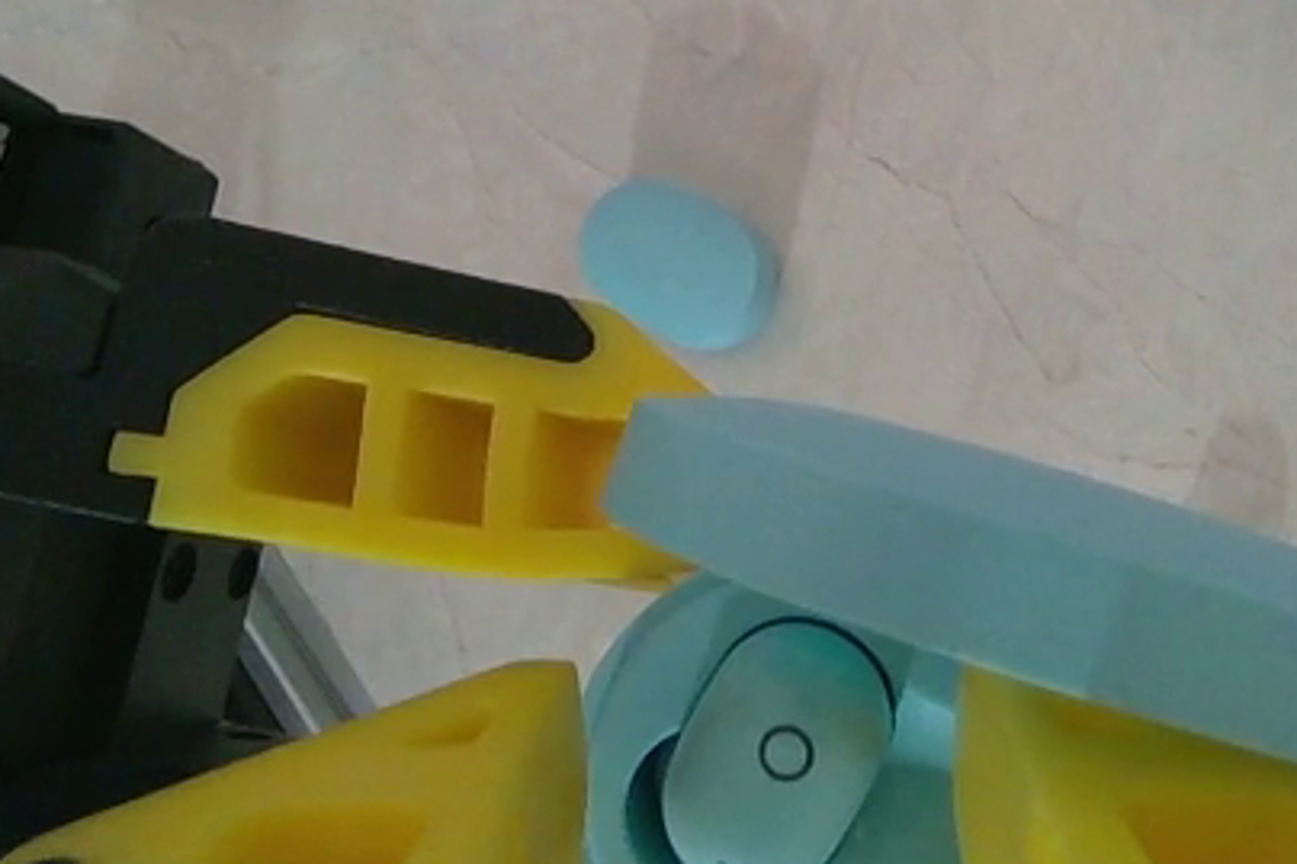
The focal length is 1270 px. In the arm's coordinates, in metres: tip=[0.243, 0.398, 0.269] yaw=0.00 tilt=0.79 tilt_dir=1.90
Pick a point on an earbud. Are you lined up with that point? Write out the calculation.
Earbud: pixel (784, 733)
Going straight down, the gripper lands at: (788, 717)
Offset right in the picture: about 0.000 m
Offset up in the picture: about -0.001 m
Picture right, in the arm's axes = (cos(yaw), sin(yaw)) = (cos(0.00), sin(0.00)) = (1.000, 0.000)
Picture up, in the arm's axes = (-sin(yaw), cos(yaw)) = (0.000, 1.000)
Move = offset right * picture right + offset up * picture up = 0.000 * (1.000, 0.000) + (-0.001) * (0.000, 1.000) = (0.000, -0.001) m
Goal = tip + move = (0.243, 0.398) + (0.000, -0.001) = (0.243, 0.397) m
Length of the move = sqrt(0.000^2 + (-0.001)^2) = 0.001 m
Lined up (within 0.02 m)? 0.001 < 0.02, so yes
